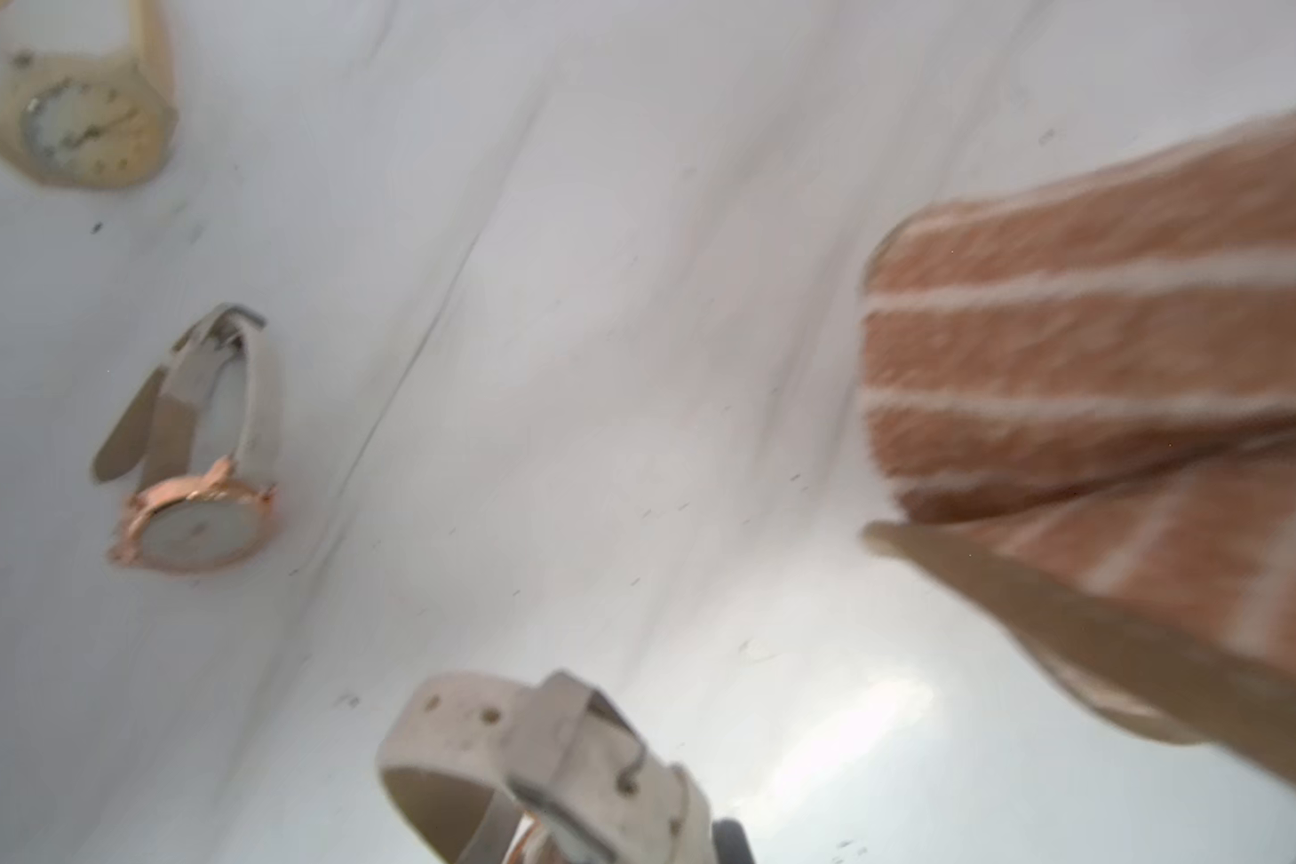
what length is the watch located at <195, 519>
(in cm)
around 6.1 centimeters
